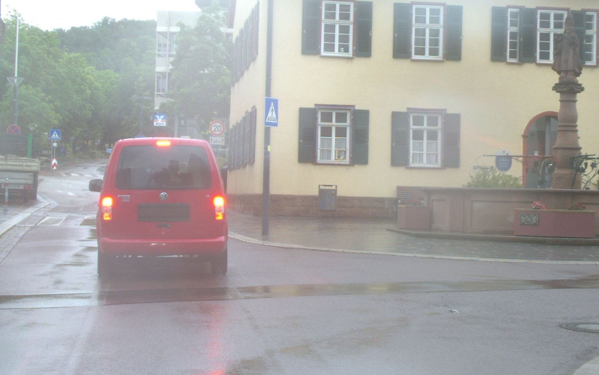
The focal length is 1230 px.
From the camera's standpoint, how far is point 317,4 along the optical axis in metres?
34.9

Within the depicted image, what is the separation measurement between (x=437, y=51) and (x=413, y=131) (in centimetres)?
238

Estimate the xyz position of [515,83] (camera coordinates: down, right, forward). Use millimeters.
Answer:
(-2991, 6234, 35466)

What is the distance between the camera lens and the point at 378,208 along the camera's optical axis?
3486 centimetres

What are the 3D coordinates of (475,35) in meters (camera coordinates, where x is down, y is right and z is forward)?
(-4.34, 5.06, 35.35)

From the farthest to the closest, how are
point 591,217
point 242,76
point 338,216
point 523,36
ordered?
point 242,76 → point 523,36 → point 338,216 → point 591,217

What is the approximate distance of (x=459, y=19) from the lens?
116 ft

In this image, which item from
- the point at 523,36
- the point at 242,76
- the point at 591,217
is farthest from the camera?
the point at 242,76

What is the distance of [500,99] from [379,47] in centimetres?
384

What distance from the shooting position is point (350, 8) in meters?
35.0

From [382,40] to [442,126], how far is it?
118 inches

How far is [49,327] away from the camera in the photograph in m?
11.3

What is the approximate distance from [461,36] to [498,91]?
1.90 meters

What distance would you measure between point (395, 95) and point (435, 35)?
2.07m

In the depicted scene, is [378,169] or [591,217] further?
[378,169]

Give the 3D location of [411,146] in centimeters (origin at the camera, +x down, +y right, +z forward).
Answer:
(-116, 320, 3513)

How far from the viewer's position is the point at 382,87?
115ft

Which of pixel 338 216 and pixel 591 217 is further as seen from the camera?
pixel 338 216

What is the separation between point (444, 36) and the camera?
1525 inches

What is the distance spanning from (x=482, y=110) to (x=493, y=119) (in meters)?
0.39

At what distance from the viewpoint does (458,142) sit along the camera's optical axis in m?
35.3

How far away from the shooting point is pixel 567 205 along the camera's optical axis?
78.5 ft

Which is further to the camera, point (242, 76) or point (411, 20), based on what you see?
point (242, 76)
